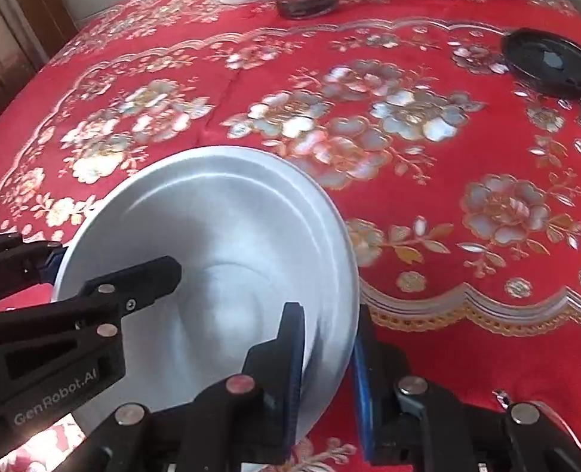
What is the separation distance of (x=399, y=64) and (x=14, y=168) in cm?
41.3

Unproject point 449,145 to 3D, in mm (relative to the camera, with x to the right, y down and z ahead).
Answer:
(93, -53, 196)

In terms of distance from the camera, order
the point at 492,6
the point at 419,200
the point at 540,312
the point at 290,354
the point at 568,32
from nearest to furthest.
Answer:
the point at 290,354 < the point at 540,312 < the point at 419,200 < the point at 568,32 < the point at 492,6

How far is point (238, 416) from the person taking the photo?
0.238 feet

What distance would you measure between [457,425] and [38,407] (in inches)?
3.97

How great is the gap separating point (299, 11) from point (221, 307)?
0.305 meters

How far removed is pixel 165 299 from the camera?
172 millimetres

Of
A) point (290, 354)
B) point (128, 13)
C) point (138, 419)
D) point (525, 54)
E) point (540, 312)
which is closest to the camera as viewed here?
point (138, 419)

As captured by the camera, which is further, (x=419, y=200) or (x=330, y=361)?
(x=419, y=200)

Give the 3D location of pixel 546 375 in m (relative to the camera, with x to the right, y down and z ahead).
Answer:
(0.105, 0.061, 0.119)

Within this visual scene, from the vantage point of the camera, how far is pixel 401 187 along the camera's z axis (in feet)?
0.622

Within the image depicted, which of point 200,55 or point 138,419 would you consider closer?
point 138,419

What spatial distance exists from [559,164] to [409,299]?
124 mm

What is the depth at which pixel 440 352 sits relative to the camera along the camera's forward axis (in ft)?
0.458

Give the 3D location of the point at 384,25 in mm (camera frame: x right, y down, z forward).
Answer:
(81, -190, 285)

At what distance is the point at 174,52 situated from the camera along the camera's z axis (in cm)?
35.6

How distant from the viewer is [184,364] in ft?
0.525

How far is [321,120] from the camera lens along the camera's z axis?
0.232 metres

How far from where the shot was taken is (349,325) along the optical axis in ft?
0.337

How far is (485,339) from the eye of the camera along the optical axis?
0.136 m

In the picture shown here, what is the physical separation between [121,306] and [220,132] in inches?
6.15

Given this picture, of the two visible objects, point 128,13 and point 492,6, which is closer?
point 492,6

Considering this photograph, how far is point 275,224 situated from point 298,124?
111mm
